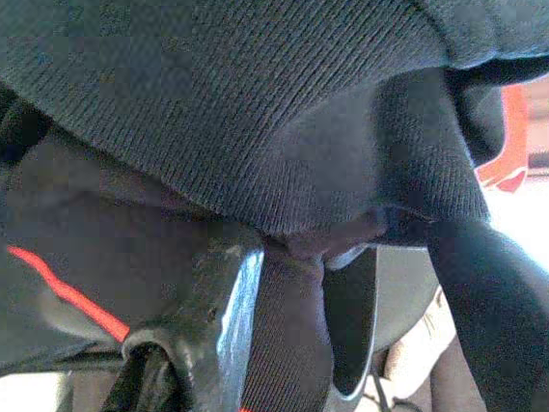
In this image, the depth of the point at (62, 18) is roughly 0.077 meters.
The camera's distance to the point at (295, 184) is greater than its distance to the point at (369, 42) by 0.027 meters.
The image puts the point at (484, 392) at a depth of 0.075 meters.
